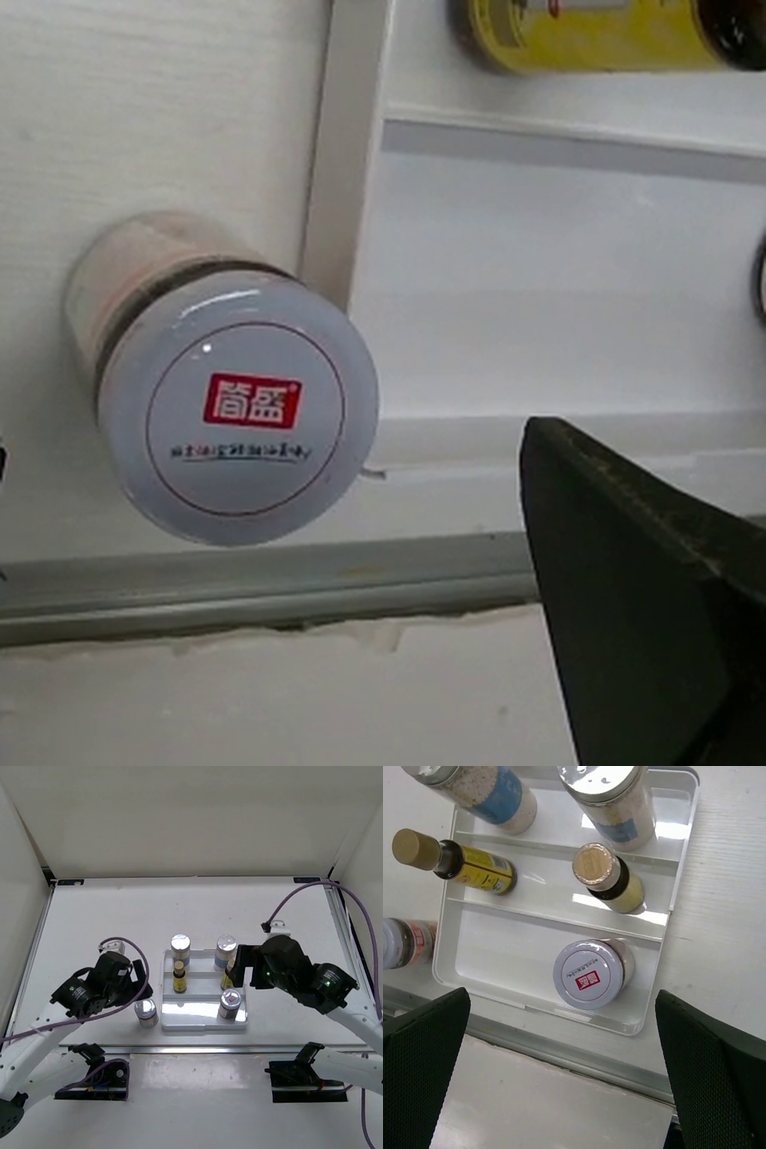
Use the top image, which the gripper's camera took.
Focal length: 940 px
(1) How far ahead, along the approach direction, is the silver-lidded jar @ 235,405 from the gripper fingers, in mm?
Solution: 32 millimetres.
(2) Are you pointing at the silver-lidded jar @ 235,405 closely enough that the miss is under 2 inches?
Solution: Yes.
